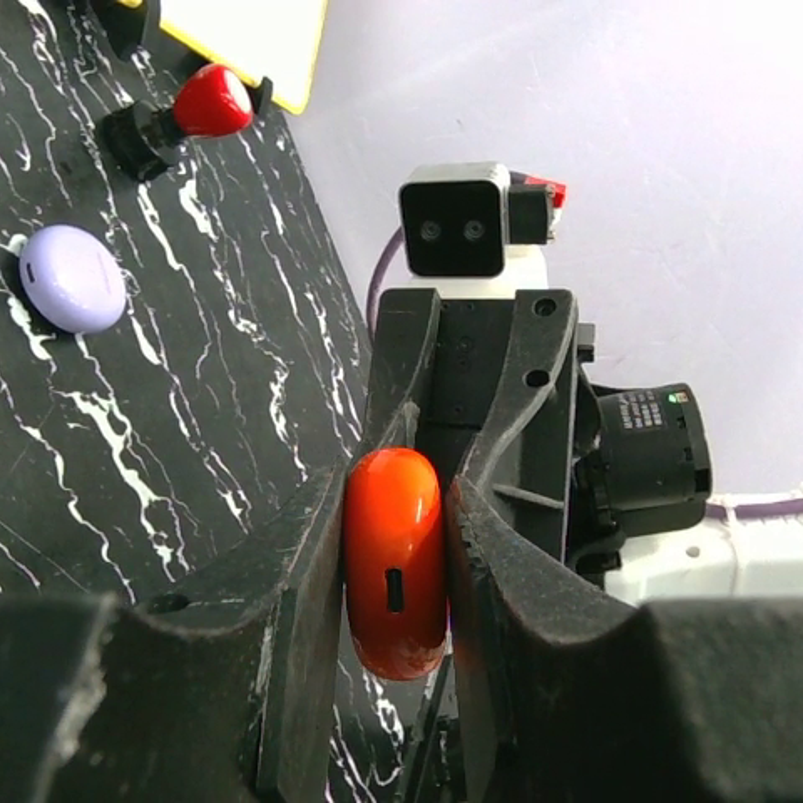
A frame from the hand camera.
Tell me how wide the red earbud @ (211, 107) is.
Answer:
Approx. 4.2 cm
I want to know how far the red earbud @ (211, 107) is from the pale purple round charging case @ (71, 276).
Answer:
Approx. 13.3 cm
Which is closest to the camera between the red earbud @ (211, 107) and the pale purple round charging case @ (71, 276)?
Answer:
The pale purple round charging case
